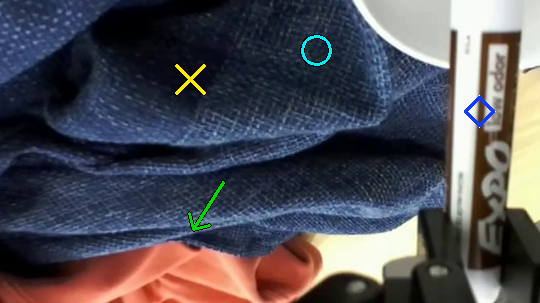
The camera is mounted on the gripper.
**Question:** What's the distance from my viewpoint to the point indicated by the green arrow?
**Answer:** 34.3 cm.

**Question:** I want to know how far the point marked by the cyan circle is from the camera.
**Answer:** 25.6 cm.

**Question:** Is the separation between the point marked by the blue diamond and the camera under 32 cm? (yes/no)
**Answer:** Yes.

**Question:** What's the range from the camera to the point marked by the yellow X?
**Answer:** 25.2 cm.

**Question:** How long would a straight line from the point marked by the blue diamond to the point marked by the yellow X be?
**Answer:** 14.2 cm.

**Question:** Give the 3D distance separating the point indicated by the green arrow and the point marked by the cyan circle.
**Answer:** 14.0 cm.

